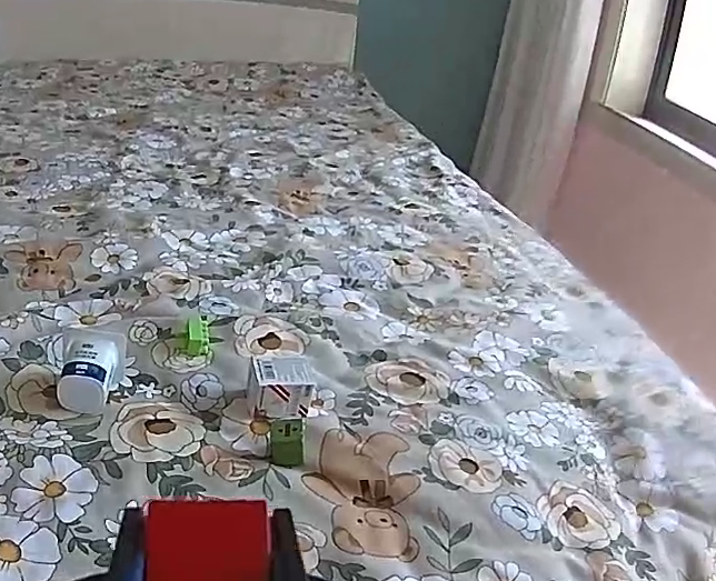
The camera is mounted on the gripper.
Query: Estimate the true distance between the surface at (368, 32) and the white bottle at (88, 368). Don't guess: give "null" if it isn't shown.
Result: 76.3 in
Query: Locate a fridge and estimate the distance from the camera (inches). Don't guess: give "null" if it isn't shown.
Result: null
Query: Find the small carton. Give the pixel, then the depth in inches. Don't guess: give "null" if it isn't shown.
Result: (280, 389), 25.7 in
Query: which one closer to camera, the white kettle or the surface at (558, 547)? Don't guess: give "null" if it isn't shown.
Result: null
